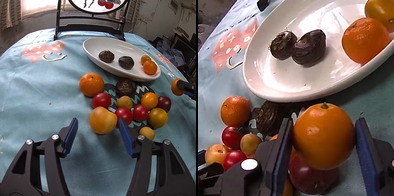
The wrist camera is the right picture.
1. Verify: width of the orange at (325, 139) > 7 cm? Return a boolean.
false
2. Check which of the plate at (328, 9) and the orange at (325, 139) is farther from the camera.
plate
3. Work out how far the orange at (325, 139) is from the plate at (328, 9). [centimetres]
25.6
